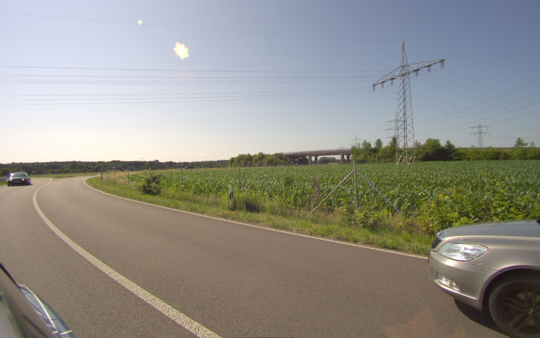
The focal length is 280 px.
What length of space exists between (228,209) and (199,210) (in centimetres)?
123

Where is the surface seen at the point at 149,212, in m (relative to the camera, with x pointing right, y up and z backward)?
(-4.55, -1.68, -11.02)

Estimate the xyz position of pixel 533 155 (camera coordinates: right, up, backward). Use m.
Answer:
(70.03, 3.07, -73.35)

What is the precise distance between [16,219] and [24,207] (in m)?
4.18

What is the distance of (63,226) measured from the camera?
8094 millimetres

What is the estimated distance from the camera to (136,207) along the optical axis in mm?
12569

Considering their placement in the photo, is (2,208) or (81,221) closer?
(81,221)

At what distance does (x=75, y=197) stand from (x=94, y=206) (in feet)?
19.8

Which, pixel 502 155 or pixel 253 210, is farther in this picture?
pixel 502 155

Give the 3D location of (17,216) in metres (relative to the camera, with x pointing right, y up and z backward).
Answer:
(-8.87, -1.66, -10.01)

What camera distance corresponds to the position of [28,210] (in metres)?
11.4

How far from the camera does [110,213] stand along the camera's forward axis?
35.2 ft

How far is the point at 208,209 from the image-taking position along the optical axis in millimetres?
11377

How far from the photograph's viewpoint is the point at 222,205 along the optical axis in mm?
11369

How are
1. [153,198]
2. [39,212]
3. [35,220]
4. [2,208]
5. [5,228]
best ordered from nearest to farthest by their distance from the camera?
[5,228], [35,220], [39,212], [2,208], [153,198]

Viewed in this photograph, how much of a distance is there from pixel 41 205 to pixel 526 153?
101923mm

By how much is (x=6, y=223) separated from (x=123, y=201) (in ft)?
21.2

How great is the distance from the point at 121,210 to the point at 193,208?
2981mm

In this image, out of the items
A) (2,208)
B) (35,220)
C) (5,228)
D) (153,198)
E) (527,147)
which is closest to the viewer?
(5,228)

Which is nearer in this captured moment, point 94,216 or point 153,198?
point 94,216

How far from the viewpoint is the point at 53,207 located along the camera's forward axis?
12.6 metres

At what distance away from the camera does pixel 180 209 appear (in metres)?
11.9

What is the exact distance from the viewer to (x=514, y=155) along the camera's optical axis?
254ft
